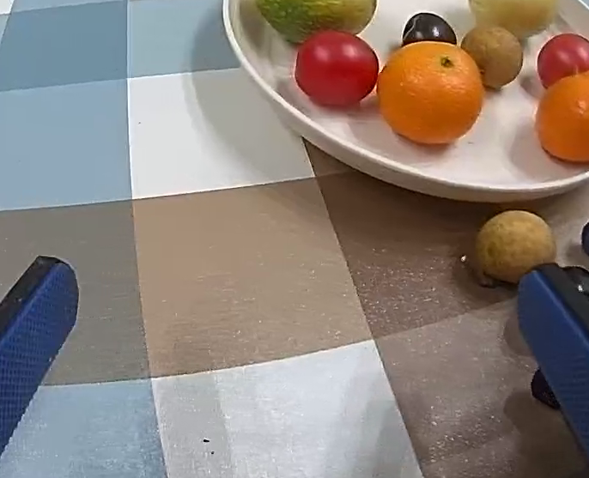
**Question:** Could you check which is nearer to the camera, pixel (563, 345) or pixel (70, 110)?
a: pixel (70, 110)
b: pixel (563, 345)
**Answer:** b: pixel (563, 345)

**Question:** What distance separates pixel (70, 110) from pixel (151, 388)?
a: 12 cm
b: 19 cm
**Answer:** a: 12 cm

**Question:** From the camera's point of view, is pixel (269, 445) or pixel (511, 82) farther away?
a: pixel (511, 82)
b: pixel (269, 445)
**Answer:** a: pixel (511, 82)

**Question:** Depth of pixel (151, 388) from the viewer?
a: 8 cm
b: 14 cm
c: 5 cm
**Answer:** b: 14 cm

